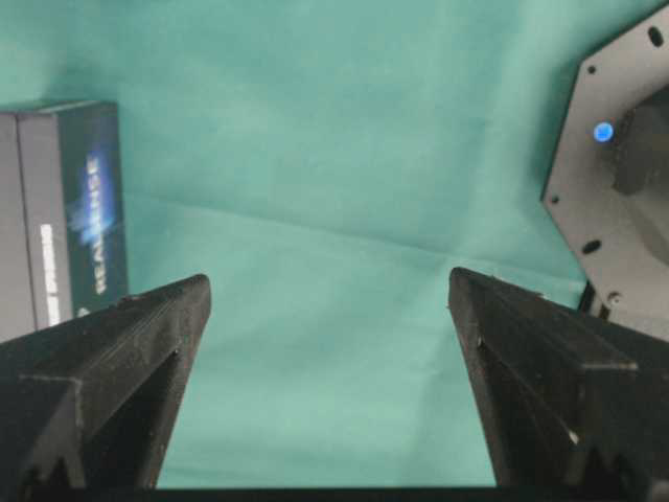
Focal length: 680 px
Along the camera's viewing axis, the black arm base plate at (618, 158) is 16 inches out.
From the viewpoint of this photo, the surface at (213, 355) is 19 inches away.
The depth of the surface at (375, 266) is 18 inches.
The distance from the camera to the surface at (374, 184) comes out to 17 inches.
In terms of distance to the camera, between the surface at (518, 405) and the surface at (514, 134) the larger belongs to the surface at (514, 134).
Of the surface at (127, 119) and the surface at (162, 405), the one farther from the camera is the surface at (127, 119).
